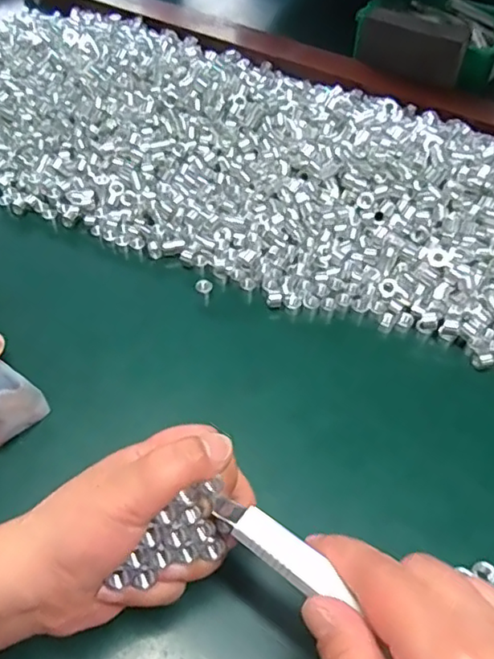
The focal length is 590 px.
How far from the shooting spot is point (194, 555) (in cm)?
27.0

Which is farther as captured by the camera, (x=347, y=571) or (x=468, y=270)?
(x=468, y=270)

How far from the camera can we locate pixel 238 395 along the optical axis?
37.3 cm

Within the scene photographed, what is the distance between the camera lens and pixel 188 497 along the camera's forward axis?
25.8cm

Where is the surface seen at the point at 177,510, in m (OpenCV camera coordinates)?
(-0.031, 0.079, 0.260)

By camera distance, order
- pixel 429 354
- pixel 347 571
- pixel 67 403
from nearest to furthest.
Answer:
pixel 347 571 → pixel 67 403 → pixel 429 354

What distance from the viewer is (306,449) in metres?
0.354

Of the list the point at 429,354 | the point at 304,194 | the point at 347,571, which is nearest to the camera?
the point at 347,571

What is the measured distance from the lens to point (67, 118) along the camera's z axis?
1.639 ft

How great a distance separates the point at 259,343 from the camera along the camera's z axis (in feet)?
1.324

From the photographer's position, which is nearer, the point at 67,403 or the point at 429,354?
the point at 67,403

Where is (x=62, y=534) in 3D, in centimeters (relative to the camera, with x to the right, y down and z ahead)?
(-7.7, 8.5, 24.1)

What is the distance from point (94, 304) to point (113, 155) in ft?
0.458

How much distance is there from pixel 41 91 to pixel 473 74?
0.411 meters

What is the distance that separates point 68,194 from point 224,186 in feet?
0.426

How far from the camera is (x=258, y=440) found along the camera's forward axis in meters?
0.354

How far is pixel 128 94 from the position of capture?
1.618ft

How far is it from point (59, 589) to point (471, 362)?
0.288 meters

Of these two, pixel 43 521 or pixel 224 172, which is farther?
pixel 224 172

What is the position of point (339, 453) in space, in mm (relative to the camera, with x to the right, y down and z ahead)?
(53, 73, 354)

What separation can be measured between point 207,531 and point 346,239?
0.255 meters

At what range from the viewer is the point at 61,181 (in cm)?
48.6

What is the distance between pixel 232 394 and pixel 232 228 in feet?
0.479
